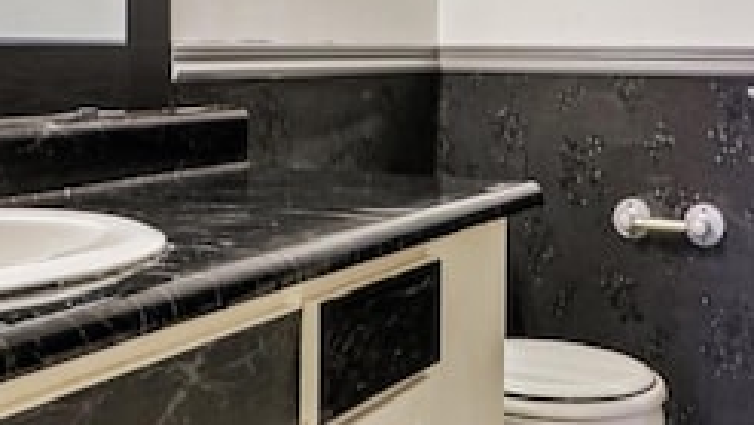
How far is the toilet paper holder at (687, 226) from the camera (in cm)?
231.6
